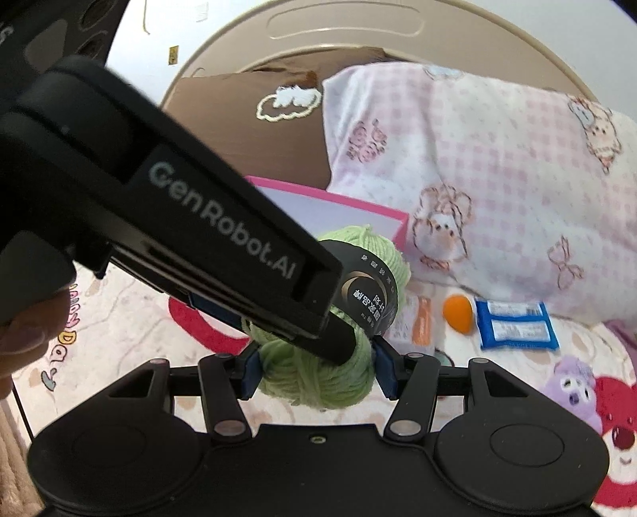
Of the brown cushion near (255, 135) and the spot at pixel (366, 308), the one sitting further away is the brown cushion near (255, 135).
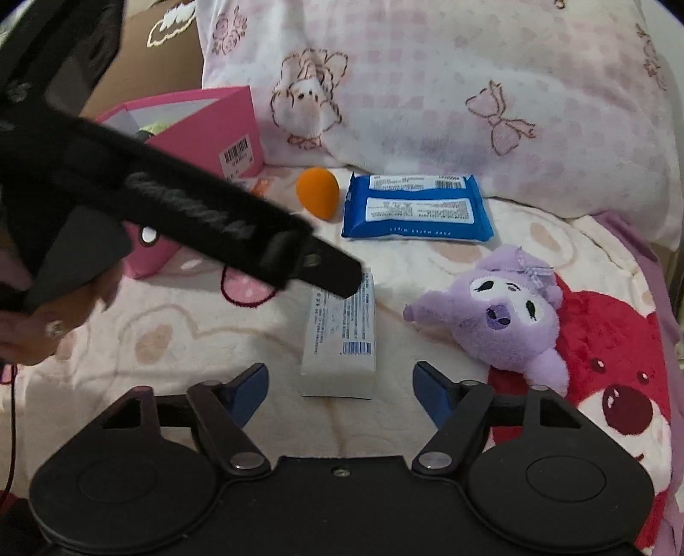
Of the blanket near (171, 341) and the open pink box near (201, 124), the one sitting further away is the open pink box.
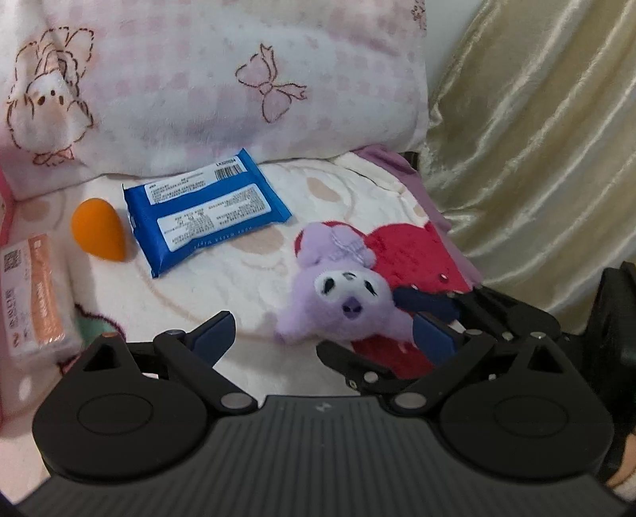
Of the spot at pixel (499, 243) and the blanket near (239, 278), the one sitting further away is the spot at pixel (499, 243).
